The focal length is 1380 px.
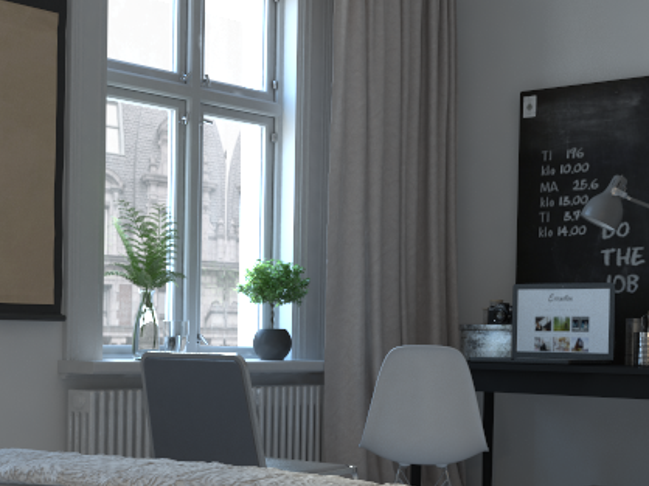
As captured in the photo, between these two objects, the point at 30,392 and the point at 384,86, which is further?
the point at 384,86

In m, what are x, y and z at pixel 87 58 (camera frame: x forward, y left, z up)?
(4.82, 0.83, 0.64)

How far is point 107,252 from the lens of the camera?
5.05 meters

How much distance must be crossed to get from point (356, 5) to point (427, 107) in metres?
0.61

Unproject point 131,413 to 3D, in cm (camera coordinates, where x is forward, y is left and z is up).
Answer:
(474, 67, -59)

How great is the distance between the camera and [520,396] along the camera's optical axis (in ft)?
19.6

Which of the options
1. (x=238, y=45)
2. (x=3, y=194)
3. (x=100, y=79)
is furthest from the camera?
(x=238, y=45)

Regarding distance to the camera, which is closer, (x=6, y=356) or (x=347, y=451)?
(x=6, y=356)

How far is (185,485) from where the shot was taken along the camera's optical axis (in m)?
2.28

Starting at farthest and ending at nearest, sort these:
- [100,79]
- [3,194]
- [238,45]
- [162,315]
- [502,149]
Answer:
[502,149]
[238,45]
[162,315]
[100,79]
[3,194]

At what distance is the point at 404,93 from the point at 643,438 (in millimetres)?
1726

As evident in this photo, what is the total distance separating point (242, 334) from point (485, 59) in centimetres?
168

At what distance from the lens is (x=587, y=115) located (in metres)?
5.82

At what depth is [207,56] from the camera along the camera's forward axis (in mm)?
5494

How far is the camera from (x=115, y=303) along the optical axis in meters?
5.07

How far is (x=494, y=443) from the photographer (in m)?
6.05

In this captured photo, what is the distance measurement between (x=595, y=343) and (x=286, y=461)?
1637 mm

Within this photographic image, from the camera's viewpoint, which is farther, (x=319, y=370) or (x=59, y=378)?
(x=319, y=370)

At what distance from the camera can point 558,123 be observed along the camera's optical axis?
590 cm

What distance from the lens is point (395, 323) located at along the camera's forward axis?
5745 mm

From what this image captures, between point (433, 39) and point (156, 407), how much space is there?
102 inches

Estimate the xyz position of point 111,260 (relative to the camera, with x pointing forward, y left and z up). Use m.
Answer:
(5.06, 0.79, -0.06)

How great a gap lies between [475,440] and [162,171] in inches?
61.8
